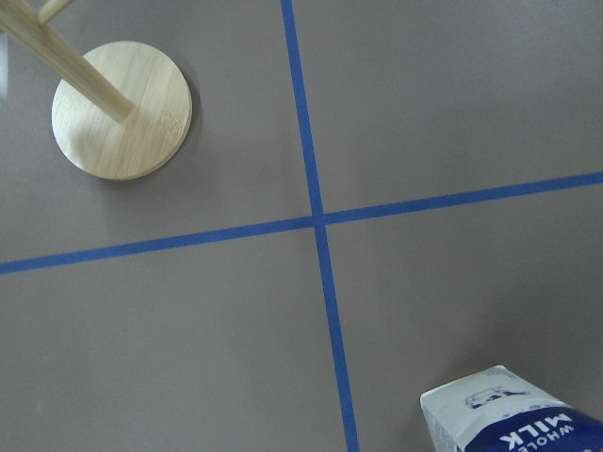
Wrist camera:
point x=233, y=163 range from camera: 393 millimetres.
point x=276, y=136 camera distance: 395 millimetres.
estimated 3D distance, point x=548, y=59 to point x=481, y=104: 73 millimetres.
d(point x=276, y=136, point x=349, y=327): 180 millimetres.
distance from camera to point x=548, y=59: 390 millimetres.
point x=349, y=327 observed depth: 371 millimetres.
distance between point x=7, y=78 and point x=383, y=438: 472 millimetres.
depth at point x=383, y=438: 360 millimetres.
